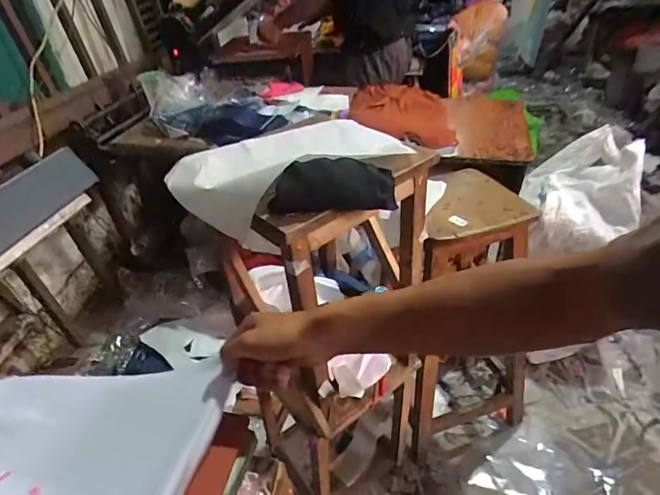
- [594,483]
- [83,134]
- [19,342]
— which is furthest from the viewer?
[19,342]

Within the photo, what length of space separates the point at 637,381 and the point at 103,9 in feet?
7.449

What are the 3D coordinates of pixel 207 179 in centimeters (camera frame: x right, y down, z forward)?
(-17.7, -9.8, 61.5)

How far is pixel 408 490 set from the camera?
1.223 meters

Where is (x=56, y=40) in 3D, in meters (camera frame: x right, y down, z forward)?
(-0.938, -0.712, 1.465)

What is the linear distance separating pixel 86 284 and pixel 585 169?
1916 millimetres

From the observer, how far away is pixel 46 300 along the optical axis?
1.448 meters

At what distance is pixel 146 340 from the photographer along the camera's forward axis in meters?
1.455

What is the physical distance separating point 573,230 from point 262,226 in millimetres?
1096

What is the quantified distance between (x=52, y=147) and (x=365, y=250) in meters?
1.086

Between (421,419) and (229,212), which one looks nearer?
(229,212)

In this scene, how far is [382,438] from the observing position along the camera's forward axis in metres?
1.276

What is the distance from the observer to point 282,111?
4.358 ft

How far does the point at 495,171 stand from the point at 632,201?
39.2 centimetres

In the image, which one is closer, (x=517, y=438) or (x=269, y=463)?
(x=269, y=463)

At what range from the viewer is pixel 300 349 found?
449mm

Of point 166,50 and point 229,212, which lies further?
point 166,50

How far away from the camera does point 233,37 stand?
167.1 cm

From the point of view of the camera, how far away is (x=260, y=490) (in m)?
0.480

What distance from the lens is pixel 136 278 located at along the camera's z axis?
1690mm

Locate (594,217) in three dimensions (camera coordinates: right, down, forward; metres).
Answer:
(0.792, -0.088, 1.276)

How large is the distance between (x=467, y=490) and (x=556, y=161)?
1.080m

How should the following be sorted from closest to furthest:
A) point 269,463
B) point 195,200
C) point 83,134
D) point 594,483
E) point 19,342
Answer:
point 269,463 < point 195,200 < point 594,483 < point 83,134 < point 19,342
